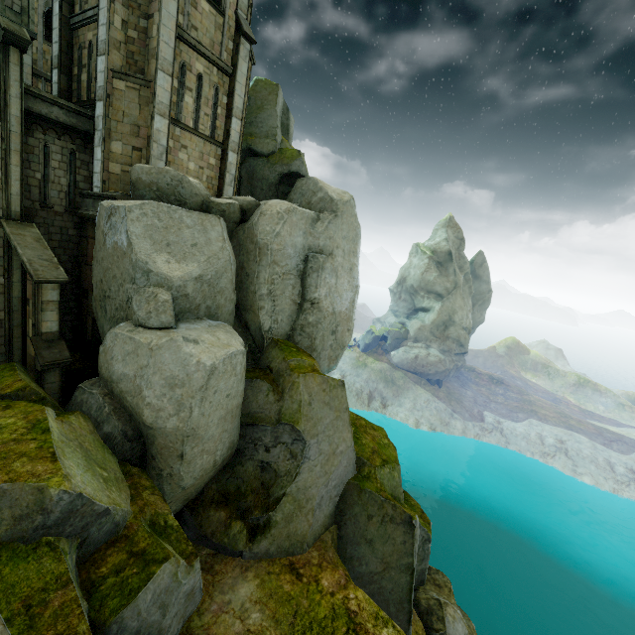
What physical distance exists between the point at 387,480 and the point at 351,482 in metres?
2.18

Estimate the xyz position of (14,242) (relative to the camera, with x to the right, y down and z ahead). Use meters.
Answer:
(-10.61, -2.62, 11.12)

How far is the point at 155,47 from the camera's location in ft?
42.4

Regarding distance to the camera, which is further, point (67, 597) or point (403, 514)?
point (403, 514)

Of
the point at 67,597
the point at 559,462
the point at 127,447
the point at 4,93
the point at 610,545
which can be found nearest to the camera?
the point at 67,597

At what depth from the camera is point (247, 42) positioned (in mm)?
16172

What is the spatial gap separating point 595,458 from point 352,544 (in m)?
46.0

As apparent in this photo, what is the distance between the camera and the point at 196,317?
12.6m

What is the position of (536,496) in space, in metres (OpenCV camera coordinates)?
(25.90, 21.21, 37.59)

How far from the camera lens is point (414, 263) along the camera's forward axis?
62.8 m

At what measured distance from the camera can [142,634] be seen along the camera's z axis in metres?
7.18

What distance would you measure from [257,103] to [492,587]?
1938 inches

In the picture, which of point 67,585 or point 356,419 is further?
point 356,419

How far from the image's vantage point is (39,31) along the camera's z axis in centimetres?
2039

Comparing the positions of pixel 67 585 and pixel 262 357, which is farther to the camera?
pixel 262 357

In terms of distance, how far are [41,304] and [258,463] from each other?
9.96 meters

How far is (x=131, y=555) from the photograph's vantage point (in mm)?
7586

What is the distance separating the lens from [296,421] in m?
13.1

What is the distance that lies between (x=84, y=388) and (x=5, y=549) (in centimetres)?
576

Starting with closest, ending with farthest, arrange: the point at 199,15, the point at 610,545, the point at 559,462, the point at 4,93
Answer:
the point at 4,93, the point at 199,15, the point at 610,545, the point at 559,462

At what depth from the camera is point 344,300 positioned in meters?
19.0

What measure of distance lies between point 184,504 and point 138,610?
5286mm

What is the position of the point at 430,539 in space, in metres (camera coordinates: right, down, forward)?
(5.76, 11.35, 16.25)
